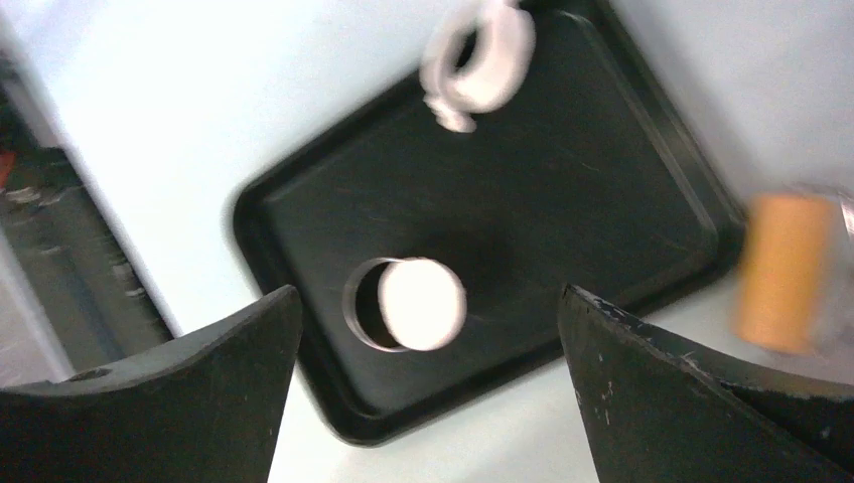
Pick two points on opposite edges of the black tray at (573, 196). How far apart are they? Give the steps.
Physical size ~ 23.7 cm
Edges: (411, 76), (554, 358)
Size in the image = sqrt((554 - 411)**2 + (358 - 76)**2) = 316 px
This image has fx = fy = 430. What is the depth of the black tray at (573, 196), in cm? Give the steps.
Distance = focal length * physical size / size in the image = 430 * 23.7 / 316 = 32.2 cm
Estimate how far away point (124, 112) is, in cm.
41.7
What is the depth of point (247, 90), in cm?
38.3
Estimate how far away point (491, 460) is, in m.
0.347
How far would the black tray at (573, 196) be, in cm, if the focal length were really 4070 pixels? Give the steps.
Distance = focal length * physical size / size in the image = 4070 * 23.7 / 316 = 305.2 cm
